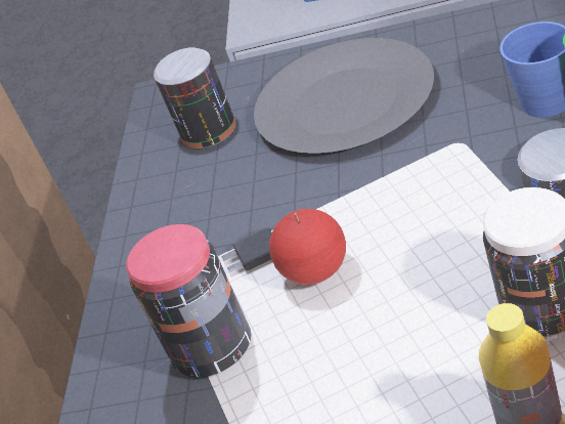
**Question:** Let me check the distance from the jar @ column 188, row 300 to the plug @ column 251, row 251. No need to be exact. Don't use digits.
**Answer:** Nineteen centimetres.

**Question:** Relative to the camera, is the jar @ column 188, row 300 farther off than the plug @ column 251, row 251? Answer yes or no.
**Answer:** No.

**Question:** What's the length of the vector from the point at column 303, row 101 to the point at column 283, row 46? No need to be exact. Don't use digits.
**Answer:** One hundred sixteen centimetres.

